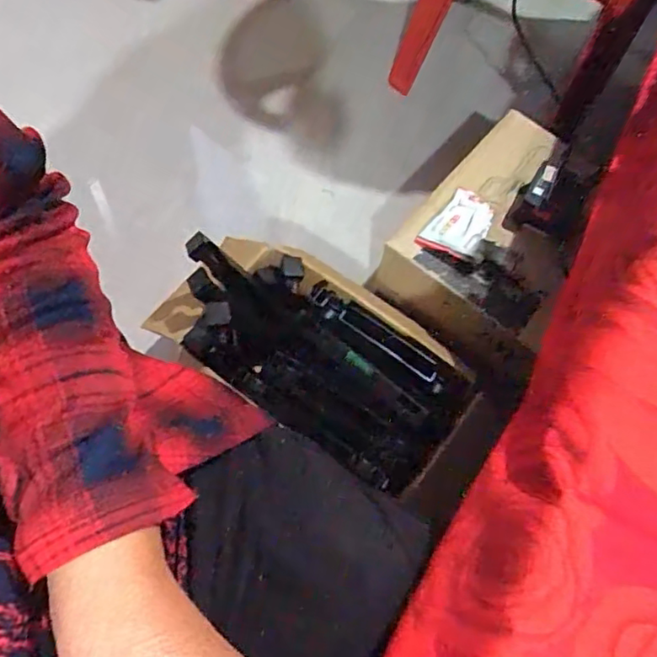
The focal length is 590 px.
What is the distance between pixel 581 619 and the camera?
0.926 ft

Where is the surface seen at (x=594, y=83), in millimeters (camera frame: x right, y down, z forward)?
(586, -540, 1312)

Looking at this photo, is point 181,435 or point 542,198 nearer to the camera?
point 181,435

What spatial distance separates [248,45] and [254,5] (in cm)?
7.9

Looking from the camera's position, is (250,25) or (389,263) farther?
(250,25)

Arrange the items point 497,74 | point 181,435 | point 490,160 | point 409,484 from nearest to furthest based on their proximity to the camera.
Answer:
point 181,435
point 409,484
point 490,160
point 497,74

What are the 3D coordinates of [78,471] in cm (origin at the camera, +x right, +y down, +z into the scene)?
(-9.4, 5.4, 22.4)

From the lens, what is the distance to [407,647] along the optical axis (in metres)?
0.312

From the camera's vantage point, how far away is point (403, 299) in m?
0.816

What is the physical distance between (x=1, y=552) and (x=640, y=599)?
11.32 inches

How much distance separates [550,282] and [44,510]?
66.1 centimetres

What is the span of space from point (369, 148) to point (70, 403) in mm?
1303

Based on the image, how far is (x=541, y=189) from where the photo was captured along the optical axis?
0.808 meters

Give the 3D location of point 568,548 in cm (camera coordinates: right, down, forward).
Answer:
(12.0, 11.0, 29.8)

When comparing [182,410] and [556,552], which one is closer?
[556,552]

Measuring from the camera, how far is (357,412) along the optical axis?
682mm

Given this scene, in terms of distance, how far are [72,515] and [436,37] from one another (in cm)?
146.4

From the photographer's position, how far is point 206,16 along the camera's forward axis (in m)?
1.286

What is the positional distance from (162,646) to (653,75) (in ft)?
2.507

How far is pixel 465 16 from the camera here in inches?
55.83

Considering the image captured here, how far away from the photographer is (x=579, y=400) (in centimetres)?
36.3

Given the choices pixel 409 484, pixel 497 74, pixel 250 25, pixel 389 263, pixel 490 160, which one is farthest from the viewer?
pixel 497 74

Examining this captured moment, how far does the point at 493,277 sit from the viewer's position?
76.3 centimetres
